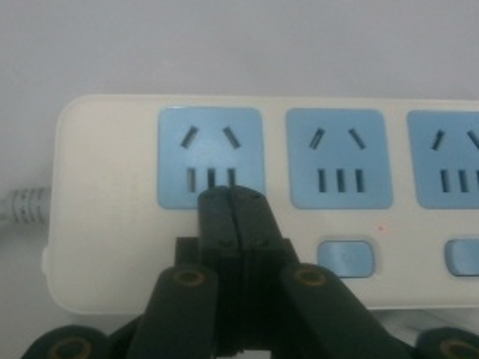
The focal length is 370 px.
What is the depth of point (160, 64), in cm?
15.9
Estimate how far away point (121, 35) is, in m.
0.161
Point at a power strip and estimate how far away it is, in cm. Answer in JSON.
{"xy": [404, 182], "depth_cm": 12.2}
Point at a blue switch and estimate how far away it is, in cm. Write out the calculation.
Position in the image: (474, 256)
Opposite edges: (475, 239), (475, 275)
Size in pixels = 275 − 239 = 36 px
Physical size ≈ 1.1 cm
Depth = focal length × physical size / size in pixels = 370 × 1.1 / 36 = 11.3 cm
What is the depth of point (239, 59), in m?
0.161
